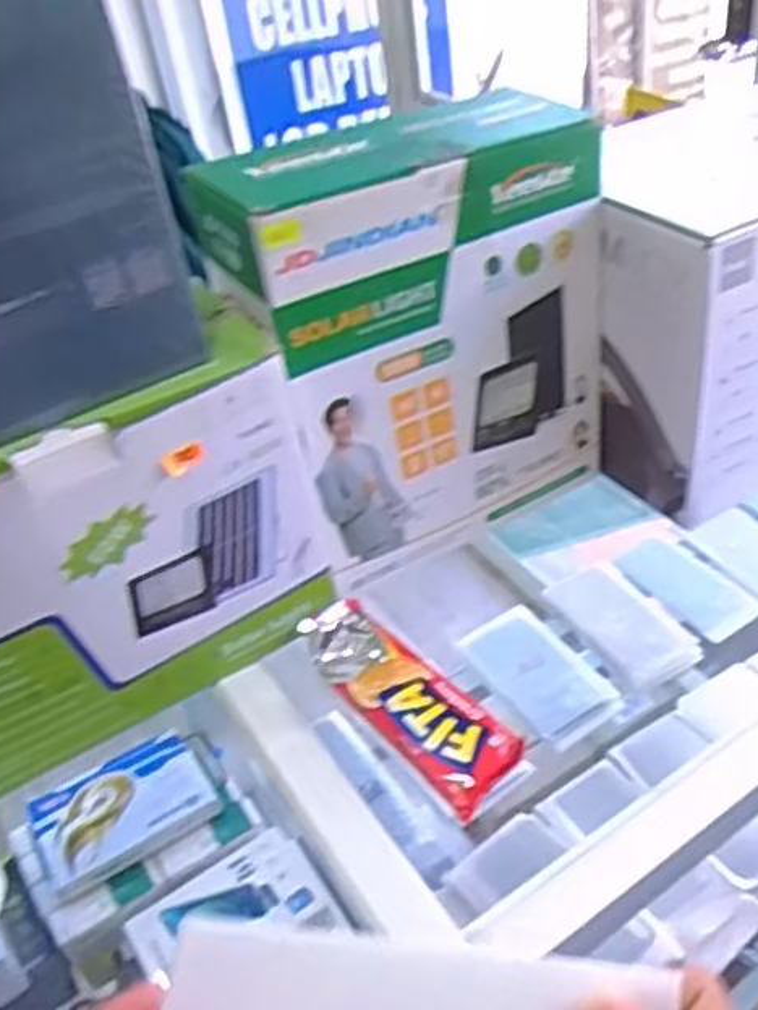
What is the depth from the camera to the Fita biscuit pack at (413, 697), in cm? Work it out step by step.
Edges: (324, 609), (495, 791)
Physical size parallel to the image plane ≈ 15.4 cm
Size in the image = √((495 − 324)² + (791 − 609)²) = 250 px
Focal length ≈ 930 px
Depth = focal length × physical size / size in the image = 930 × 15.4 / 250 = 57.3 cm
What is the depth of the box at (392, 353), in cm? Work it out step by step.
Edges: (395, 114), (392, 552)
Physical size parallel to the image plane ≈ 29.4 cm
Size in the image = √((395 − 392)² + (552 − 114)²) = 438 px
Depth = focal length × physical size / size in the image = 930 × 29.4 / 438 = 62.4 cm
